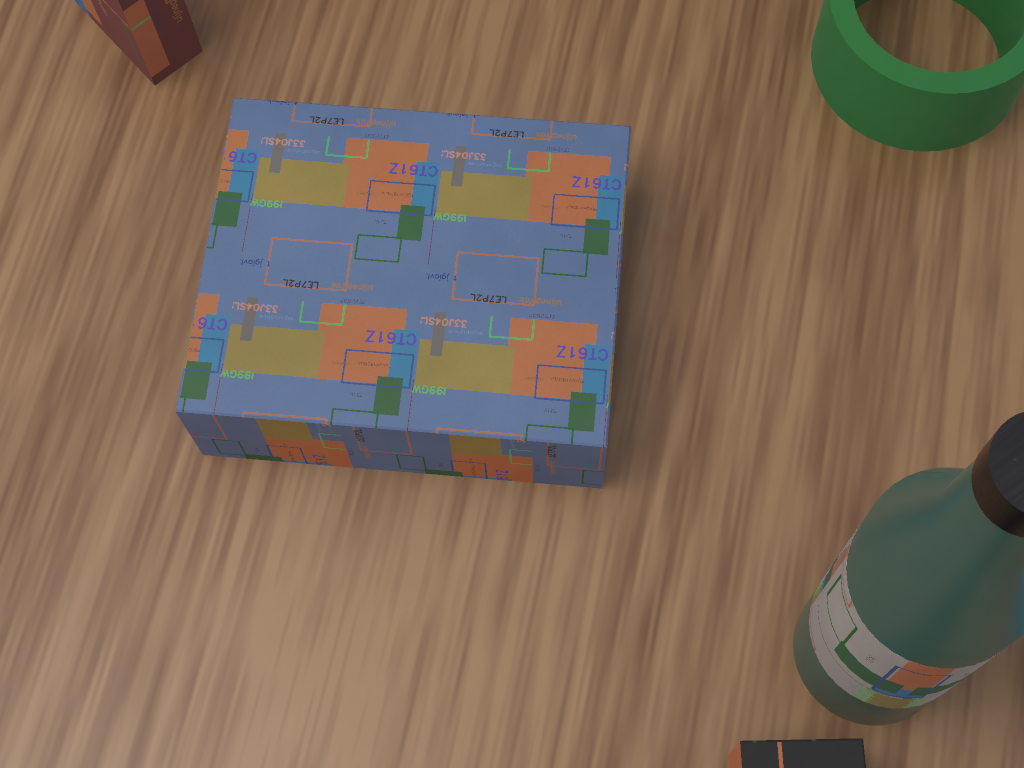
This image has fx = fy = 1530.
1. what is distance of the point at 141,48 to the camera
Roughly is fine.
27 inches
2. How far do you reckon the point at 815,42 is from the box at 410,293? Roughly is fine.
9 inches
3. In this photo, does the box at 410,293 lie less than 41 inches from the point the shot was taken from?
yes
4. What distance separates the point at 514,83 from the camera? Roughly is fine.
28 inches
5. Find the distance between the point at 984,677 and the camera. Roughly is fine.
24 inches
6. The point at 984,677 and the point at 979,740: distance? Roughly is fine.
1 inch
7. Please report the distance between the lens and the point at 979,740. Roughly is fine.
23 inches
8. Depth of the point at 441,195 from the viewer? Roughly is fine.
25 inches
